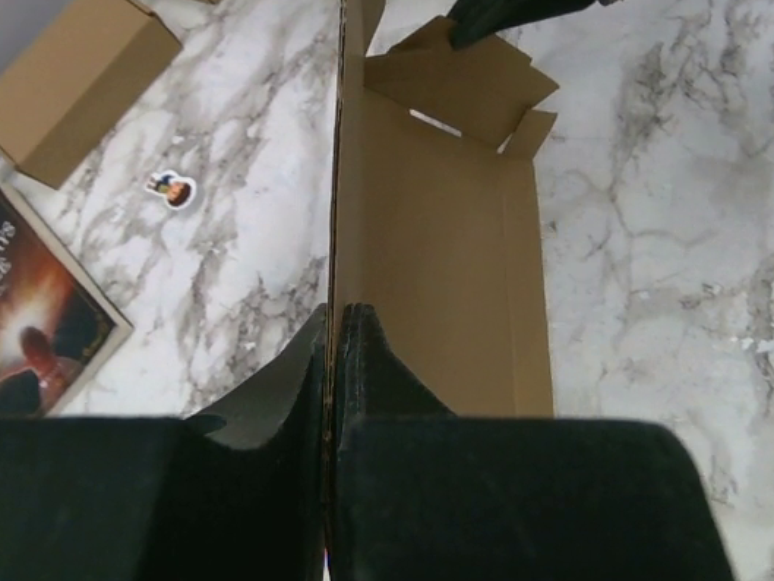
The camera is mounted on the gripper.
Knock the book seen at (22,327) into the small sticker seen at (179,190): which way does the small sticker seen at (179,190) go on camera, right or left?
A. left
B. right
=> B
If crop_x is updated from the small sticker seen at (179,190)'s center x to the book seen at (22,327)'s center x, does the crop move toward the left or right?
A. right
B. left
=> B
